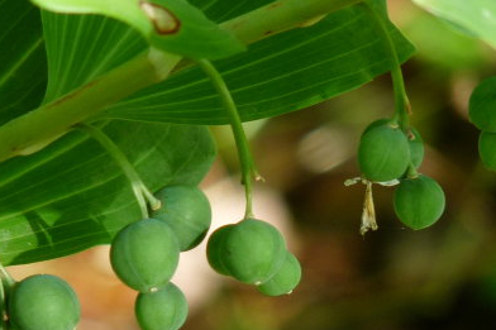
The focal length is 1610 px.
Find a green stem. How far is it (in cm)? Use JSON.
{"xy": [235, 132], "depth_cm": 19.1}
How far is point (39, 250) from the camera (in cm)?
23.5
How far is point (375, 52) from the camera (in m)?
0.211
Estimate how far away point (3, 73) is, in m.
0.222
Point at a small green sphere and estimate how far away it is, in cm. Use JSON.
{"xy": [144, 254], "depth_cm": 18.5}
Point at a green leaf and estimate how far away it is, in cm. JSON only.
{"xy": [48, 199], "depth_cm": 23.2}
